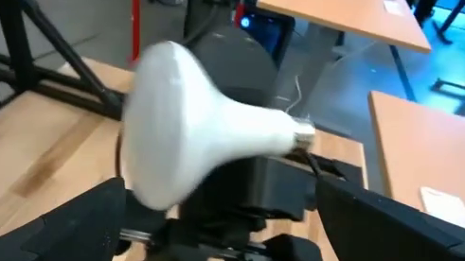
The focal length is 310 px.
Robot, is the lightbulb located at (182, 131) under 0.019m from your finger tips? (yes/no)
No.
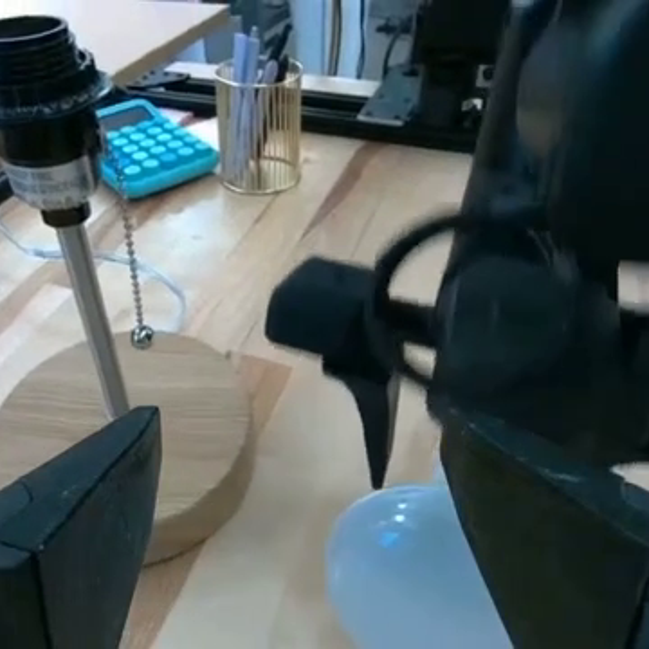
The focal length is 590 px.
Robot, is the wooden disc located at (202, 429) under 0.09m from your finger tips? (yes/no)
No.
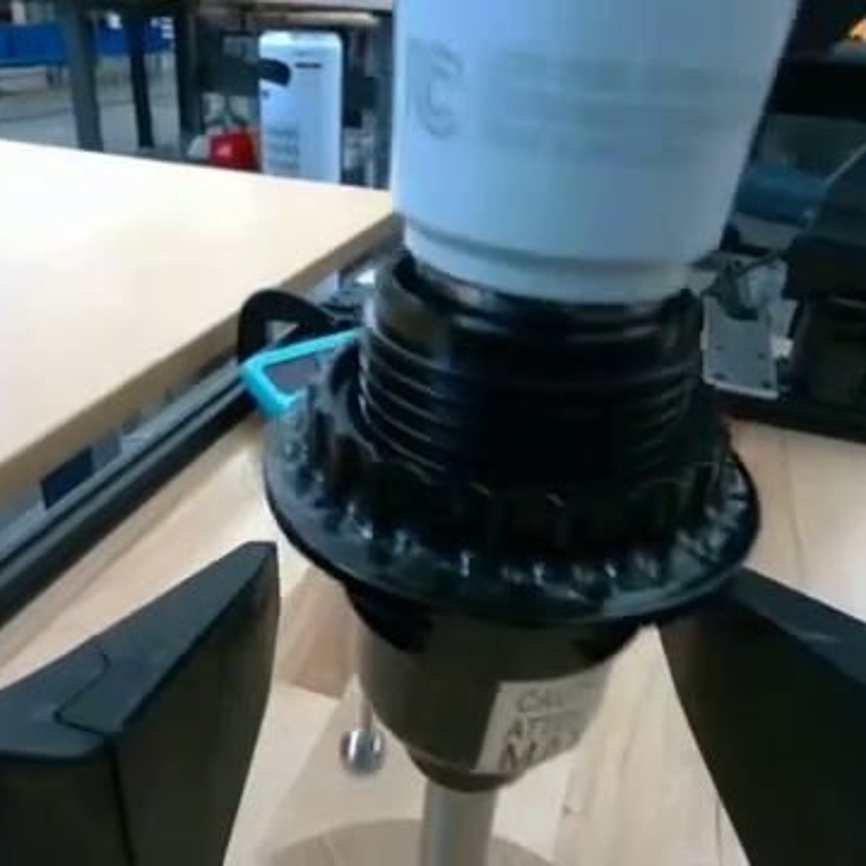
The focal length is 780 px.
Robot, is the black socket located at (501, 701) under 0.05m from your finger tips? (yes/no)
Yes.
